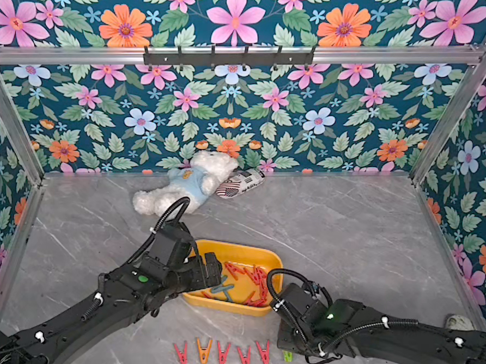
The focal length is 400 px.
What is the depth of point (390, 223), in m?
1.114
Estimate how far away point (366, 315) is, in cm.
60.7
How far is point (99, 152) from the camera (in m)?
1.196
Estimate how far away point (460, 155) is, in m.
1.074
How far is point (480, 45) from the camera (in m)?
0.932
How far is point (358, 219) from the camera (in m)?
1.122
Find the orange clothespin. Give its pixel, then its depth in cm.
(204, 351), 87.4 cm
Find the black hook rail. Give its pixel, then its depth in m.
(213, 59), 0.939 m
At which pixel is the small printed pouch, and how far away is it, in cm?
(238, 183), 116.2 cm
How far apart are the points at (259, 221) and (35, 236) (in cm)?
61.9
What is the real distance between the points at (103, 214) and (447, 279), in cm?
92.6
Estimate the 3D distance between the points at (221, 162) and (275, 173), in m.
0.221
